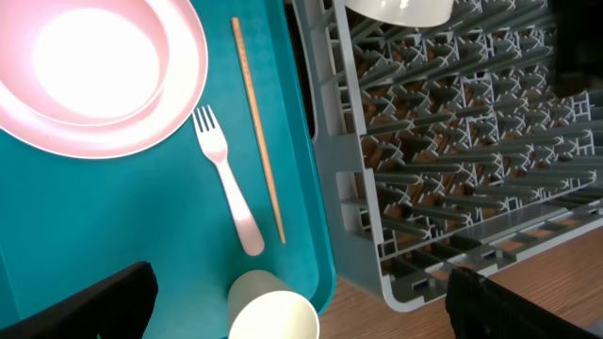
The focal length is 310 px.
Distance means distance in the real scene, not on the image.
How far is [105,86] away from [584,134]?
0.62 metres

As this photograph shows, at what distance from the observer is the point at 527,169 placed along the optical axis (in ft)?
1.48

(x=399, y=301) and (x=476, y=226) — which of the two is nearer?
(x=399, y=301)

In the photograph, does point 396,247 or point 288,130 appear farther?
point 396,247

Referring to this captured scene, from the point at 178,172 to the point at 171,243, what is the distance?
0.07 metres

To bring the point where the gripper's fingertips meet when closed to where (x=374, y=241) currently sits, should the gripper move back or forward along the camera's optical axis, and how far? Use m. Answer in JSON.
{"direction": "forward", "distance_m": 0.168}

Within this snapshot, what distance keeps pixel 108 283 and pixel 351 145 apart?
0.715 feet

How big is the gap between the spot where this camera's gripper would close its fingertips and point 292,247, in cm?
24.9

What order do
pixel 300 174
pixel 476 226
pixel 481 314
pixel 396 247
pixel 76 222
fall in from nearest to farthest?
pixel 481 314 → pixel 76 222 → pixel 300 174 → pixel 396 247 → pixel 476 226

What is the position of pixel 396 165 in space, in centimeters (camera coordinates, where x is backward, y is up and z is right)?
(-37.4, 0.6, 11.5)

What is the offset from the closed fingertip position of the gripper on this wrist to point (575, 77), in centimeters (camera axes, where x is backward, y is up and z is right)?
(-8.0, 8.7, 15.9)

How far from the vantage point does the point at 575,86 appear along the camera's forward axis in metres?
0.18

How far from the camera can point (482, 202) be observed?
37.6 cm

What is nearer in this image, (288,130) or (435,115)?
(288,130)

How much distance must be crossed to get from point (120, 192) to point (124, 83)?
0.327ft

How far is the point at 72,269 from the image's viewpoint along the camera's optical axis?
26.7cm

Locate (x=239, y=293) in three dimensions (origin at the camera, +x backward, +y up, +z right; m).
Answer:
(-0.280, -0.113, -0.057)

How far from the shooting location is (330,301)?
34.2 centimetres

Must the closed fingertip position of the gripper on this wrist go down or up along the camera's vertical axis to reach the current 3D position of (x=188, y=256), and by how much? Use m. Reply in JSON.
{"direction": "down", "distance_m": 0.052}

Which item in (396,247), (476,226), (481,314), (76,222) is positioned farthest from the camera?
(476,226)

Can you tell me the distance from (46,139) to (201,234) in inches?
5.97

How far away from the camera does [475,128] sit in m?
0.41

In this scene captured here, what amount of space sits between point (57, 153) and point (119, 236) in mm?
87

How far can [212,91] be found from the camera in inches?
12.02

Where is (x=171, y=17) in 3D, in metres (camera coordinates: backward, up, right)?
(-0.282, 0.142, -0.122)

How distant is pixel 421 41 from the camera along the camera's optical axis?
1.246 ft

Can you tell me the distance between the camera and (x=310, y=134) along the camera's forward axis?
335 millimetres
